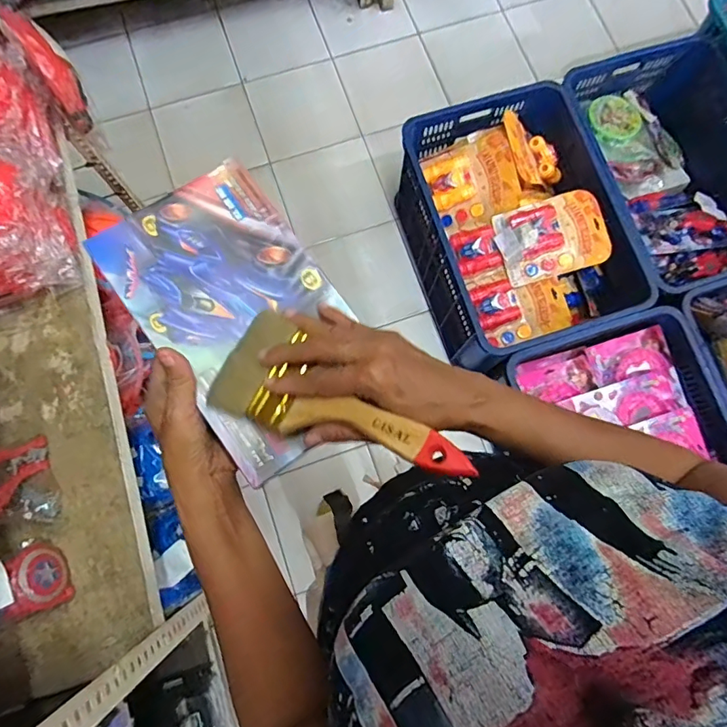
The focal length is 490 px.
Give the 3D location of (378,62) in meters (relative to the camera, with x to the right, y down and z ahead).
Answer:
(0.049, -0.967, 1.561)

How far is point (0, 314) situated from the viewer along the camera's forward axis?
2.380ft

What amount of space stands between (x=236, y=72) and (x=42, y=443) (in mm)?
1348

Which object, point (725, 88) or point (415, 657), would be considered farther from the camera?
point (725, 88)

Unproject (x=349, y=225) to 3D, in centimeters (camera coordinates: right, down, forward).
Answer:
(-4.2, -41.0, 144.5)

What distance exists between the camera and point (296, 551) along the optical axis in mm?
1269

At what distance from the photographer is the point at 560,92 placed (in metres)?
1.178

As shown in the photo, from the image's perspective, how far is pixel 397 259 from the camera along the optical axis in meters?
1.450

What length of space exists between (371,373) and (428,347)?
111.2cm

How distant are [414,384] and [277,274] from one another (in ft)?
0.486

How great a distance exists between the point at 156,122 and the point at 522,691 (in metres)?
1.734

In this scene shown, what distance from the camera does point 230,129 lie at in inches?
59.01

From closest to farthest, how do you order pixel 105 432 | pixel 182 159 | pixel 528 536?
pixel 528 536, pixel 105 432, pixel 182 159

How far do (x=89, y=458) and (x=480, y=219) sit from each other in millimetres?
994

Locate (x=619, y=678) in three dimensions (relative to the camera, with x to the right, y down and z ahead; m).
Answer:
(0.105, 0.129, 0.199)

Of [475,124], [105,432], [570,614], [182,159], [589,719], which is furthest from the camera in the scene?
[182,159]

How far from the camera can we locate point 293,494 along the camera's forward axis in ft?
4.208

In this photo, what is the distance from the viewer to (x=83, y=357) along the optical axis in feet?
2.357

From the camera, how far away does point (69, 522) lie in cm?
67.9

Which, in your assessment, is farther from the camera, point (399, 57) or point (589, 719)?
point (399, 57)

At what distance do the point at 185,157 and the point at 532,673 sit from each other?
1598 millimetres

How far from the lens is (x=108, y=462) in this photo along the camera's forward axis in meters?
0.696

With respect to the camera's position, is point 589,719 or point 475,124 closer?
point 589,719
